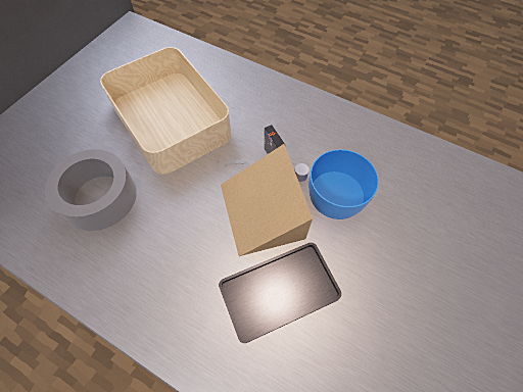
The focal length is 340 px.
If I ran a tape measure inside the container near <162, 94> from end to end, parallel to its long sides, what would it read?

About 19 centimetres.

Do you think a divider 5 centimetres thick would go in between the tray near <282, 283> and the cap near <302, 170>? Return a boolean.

True

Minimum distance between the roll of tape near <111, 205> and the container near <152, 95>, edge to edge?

About 3 centimetres.

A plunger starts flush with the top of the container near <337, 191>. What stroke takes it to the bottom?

About 5 centimetres.

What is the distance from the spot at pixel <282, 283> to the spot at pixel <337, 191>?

About 17 centimetres.

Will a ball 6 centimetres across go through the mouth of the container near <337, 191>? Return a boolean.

True

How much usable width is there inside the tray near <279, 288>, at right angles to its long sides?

About 8 centimetres.

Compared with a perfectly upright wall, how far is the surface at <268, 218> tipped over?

About 55°.

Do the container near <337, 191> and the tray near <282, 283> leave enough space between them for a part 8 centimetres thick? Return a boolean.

False

